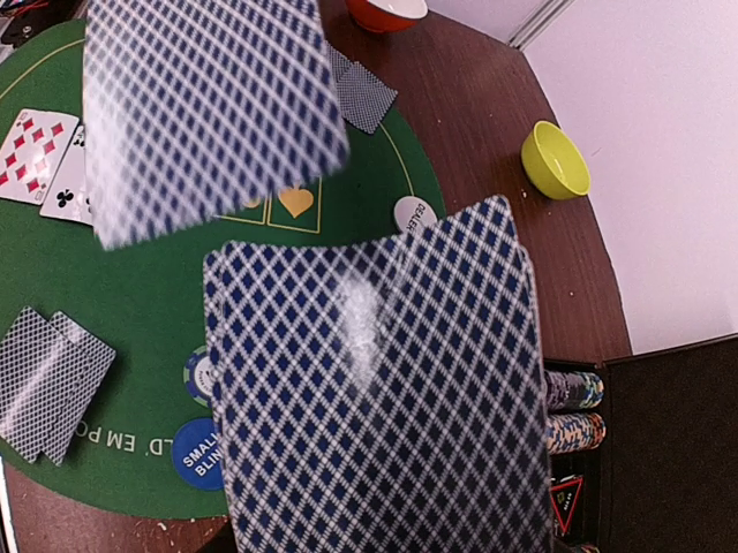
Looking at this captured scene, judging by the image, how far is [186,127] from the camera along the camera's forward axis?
7.4 cm

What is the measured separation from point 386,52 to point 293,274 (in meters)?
0.470

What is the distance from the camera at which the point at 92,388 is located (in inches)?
7.25

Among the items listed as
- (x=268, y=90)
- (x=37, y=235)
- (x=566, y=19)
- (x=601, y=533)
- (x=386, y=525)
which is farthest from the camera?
(x=566, y=19)

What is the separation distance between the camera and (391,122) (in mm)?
396

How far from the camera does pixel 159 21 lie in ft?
0.232

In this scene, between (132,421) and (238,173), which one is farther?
(132,421)

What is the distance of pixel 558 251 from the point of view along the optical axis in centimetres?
46.0

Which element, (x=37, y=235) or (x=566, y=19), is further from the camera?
(x=566, y=19)

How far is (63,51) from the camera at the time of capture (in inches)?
9.75

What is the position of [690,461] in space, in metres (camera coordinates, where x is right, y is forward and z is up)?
(0.320, 0.274, -0.190)

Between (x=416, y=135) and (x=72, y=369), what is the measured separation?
15.15 inches

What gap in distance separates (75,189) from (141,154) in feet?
0.760

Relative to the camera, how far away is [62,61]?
0.245 meters

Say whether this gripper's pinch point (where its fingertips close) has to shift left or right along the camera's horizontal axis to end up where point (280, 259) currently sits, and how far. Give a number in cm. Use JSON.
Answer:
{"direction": "left", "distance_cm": 1.9}

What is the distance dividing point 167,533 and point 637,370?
1.474 feet

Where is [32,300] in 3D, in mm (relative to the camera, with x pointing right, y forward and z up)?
(-231, 194, -18)

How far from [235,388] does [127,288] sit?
0.733 ft

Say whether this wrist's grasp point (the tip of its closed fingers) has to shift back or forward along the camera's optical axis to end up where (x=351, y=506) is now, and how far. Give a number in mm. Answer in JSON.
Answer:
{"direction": "back", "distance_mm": 36}

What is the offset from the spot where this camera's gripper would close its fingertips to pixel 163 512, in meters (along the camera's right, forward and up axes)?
(-0.136, 0.100, -0.097)

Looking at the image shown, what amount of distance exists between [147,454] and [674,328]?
2.003ft

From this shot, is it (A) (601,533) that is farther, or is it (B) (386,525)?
(A) (601,533)

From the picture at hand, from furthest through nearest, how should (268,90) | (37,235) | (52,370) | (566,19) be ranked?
1. (566,19)
2. (37,235)
3. (52,370)
4. (268,90)

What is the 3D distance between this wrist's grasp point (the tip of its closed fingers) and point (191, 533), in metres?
0.196

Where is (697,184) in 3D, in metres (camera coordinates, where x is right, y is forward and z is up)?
(0.447, 0.405, 0.123)

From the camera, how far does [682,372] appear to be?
311 millimetres

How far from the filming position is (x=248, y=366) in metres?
0.062
